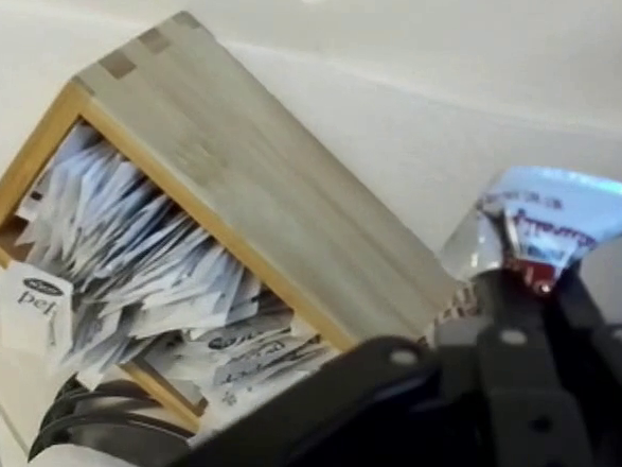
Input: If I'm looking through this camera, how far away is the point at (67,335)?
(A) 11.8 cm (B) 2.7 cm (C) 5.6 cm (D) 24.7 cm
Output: D
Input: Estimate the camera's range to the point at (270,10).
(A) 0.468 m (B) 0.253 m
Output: B
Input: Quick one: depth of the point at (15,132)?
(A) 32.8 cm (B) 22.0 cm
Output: A
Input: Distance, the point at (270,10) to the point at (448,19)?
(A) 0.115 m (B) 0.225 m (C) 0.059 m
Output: C
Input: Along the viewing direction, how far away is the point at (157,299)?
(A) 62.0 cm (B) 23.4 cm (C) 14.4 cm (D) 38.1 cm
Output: B
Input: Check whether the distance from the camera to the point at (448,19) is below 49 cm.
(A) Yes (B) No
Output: A
